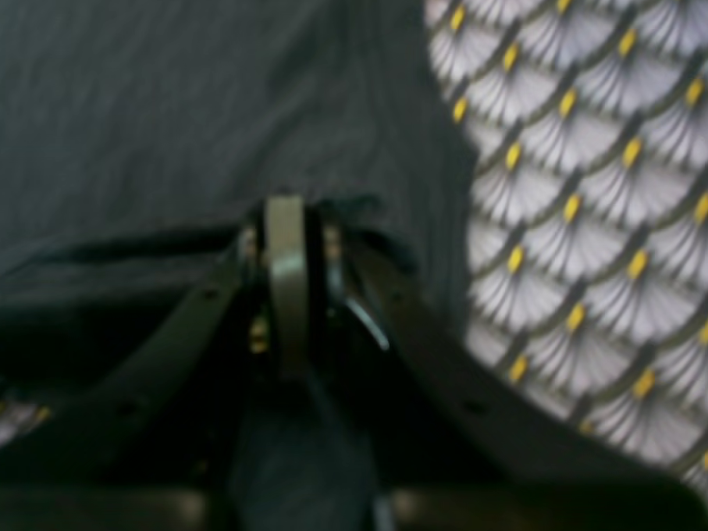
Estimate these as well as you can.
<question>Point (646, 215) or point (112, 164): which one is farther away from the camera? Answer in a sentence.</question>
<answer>Point (112, 164) is the farther one.</answer>
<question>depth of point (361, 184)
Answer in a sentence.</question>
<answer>I'd estimate 194 mm.</answer>
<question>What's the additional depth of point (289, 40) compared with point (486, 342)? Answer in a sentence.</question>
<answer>Depth difference is 32 mm.</answer>
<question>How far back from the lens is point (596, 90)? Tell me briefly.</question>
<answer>176 mm, roughly.</answer>
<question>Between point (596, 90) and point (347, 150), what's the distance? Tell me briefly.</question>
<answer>Roughly 100 mm.</answer>
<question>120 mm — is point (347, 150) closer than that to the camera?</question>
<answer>no</answer>
